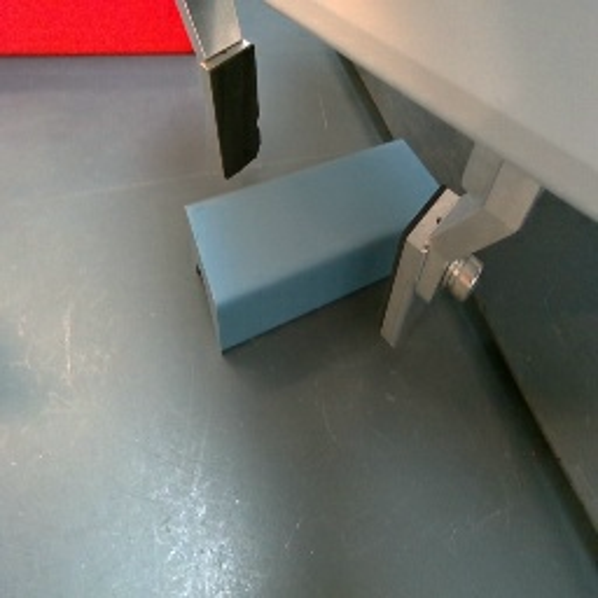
From the viewpoint of this photo, the spot at (489, 564) is 0.108 metres away.
In this image, the depth of the spot at (449, 512) is roughly 0.114 metres.
The spot at (554, 218) sits 0.130 metres from the camera.
As the crow flies, the spot at (449, 512) to the spot at (554, 218) is 0.087 metres.
The spot at (155, 304) sits 0.142 metres from the camera.
The spot at (412, 449) sits 0.122 metres from the camera.
